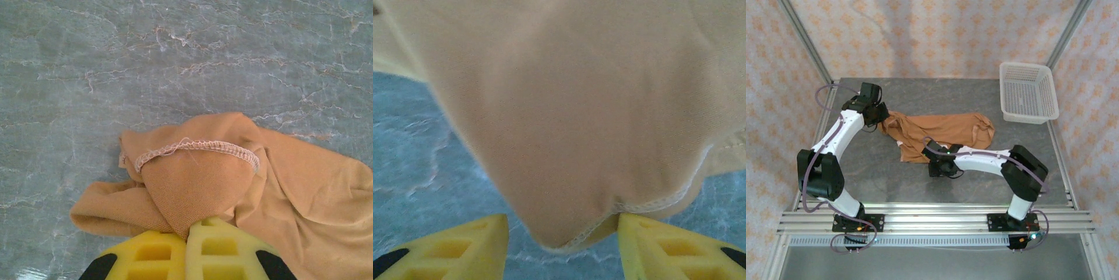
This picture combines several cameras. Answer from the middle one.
[request] Before grasping the thin stitched hem at 652,203, what lateral and vertical alignment move is needed in cm?
[reply] right 3.8 centimeters / up 0.6 centimeters
